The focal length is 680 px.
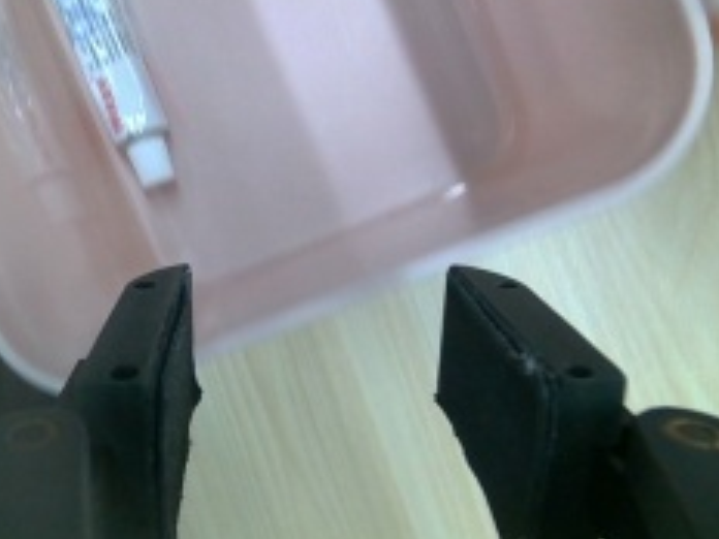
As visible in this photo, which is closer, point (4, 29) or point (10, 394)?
point (4, 29)

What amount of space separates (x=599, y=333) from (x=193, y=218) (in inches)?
6.56

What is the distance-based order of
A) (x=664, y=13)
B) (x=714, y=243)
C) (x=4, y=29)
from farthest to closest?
1. (x=714, y=243)
2. (x=4, y=29)
3. (x=664, y=13)

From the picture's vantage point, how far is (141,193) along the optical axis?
9.98 inches

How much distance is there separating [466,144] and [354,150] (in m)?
0.04

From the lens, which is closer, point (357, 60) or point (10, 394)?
point (357, 60)

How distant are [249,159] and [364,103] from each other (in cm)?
4.9

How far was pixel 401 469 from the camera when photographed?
28.5 centimetres

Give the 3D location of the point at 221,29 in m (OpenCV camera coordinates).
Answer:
(-0.053, -0.092, 0.254)

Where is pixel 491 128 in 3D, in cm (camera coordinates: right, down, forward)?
(4.8, -5.3, 26.5)

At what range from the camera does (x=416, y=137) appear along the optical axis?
0.26 meters

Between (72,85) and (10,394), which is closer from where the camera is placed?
(72,85)

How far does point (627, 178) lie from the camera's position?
15.0 centimetres

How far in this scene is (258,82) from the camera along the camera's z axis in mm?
257

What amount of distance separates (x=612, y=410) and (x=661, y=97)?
10.1 cm

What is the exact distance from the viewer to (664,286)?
0.922ft

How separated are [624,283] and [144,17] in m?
0.21

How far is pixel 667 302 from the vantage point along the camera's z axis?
282 mm

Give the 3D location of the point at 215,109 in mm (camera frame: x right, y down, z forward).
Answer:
(-56, -62, 256)

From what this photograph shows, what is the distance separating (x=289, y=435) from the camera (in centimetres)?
28.2

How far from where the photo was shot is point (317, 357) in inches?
10.95

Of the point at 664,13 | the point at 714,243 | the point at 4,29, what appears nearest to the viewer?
the point at 664,13

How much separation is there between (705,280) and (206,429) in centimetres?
20.7
